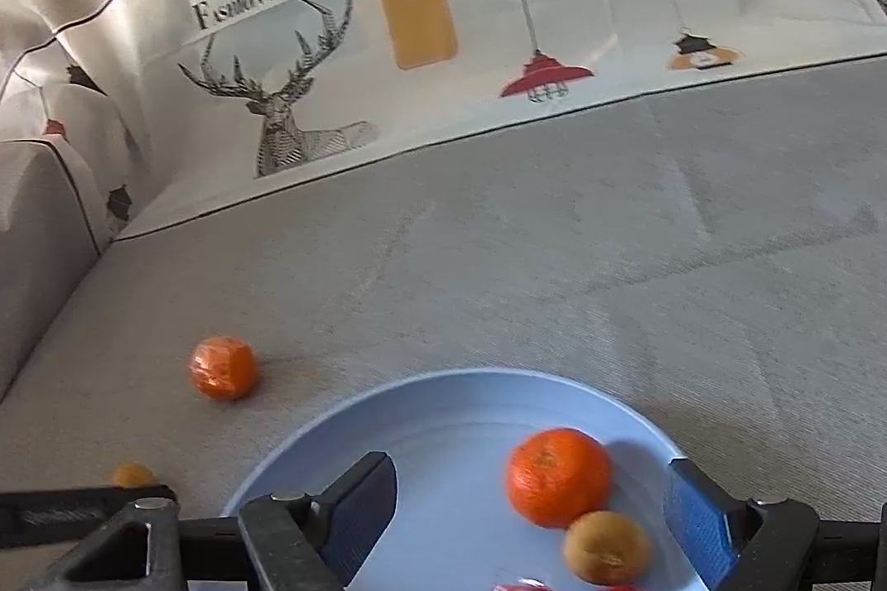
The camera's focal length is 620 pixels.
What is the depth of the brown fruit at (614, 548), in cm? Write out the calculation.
Real size ≈ 3.0 cm
Edge pixels: (562, 548), (653, 548)
Size in pixels = 653 - 562 = 91 px
Distance = focal length · real size / size in pixels = 620 · 3.0 / 91 = 20.4 cm
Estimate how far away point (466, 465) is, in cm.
24.8
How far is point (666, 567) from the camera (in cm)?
19.0
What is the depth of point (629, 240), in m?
0.33
